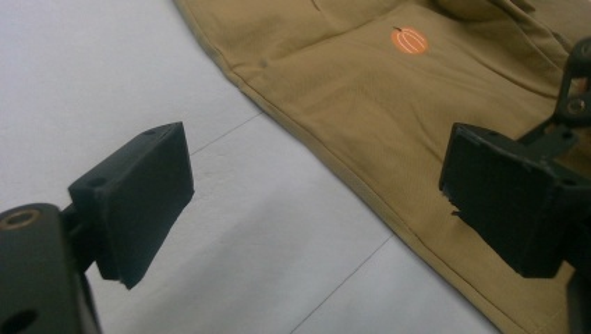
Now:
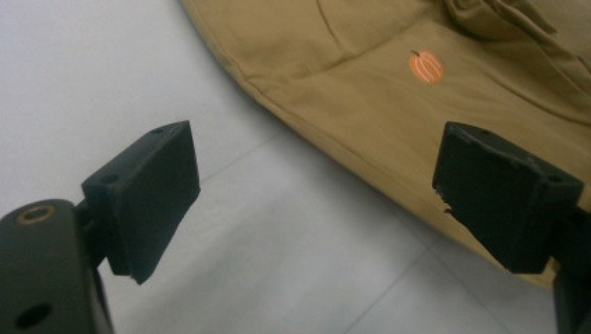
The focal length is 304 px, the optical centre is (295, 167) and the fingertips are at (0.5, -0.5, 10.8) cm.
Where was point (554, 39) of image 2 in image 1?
[531, 18]
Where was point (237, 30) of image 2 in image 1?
[221, 17]
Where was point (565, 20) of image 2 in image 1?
[545, 1]
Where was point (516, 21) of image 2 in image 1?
[495, 1]
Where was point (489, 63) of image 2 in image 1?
[471, 43]
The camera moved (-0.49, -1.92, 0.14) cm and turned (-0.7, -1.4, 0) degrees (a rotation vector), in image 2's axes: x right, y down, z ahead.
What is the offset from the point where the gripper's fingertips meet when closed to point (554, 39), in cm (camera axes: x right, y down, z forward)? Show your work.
In image 1: (531, 18)
Lens distortion: small
Without the rotation = (531, 18) rotated by (0.7, 1.4, 0) degrees = (545, 10)
Shift in y = 10 - 39 = -29 px
Pixels from centre = 10 - 167 = -157 px
Depth = (focal length * move down - pixels from centre * move ahead) / shift = (304 * (-1.92) - (-157) * 0.14) / (-29) = (-583.68 - (-21.98)) / (-29) = -561.7 / (-29) = 19.4 cm
Right of the camera: about 16.7 cm
Down from the camera: about -8.3 cm
From the fingertips = (right, down, depth) - fingertips = (16.7, -8.3, 19.4) - (0.5, -0.5, 10.8) = (16.2, -7.8, 8.6) cm
Between the fingers? no
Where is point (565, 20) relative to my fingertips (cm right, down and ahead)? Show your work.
In image 1: (545, 1)
Lens distortion: small
Without the rotation = (545, 1) rotated by (0.7, 1.4, 0) degrees = (560, -7)
Shift in y = -7 - 20 = -27 px
Pixels from centre = -7 - 167 = -174 px
Depth = (focal length * move down - pixels from centre * move ahead) / shift = (304 * (-1.92) - (-174) * 0.14) / (-27) = (-583.68 - (-24.36)) / (-27) = -559.32 / (-27) = 20.7 cm
Right of the camera = (x - centre x) * depth / focal length = (565 - 295) * 20.7 / 304 = 18.4 cm
Down from the camera = (y - centre y) * depth / focal length = (20 - 167) * 20.7 / 304 = -10.0 cm
From the fingertips = (right, down, depth) - fingertips = (18.4, -10.0, 20.7) - (0.5, -0.5, 10.8) = (17.9, -9.5, 9.9) cm
Between the fingers? no
